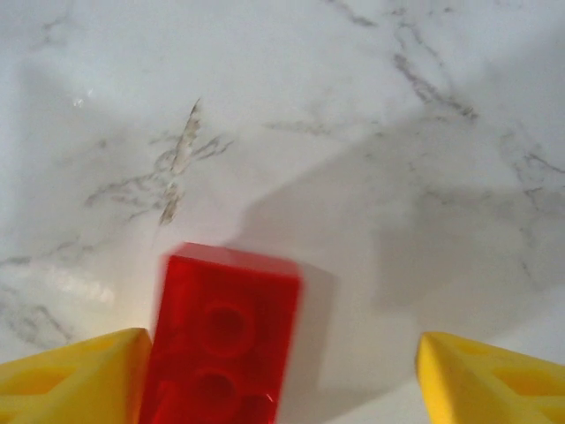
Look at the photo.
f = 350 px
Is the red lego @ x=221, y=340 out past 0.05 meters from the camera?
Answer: Yes
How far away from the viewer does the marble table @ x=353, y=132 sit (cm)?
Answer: About 9.8 centimeters
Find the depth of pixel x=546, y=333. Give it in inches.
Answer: About 4.2 inches
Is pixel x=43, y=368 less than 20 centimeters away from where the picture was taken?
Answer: Yes
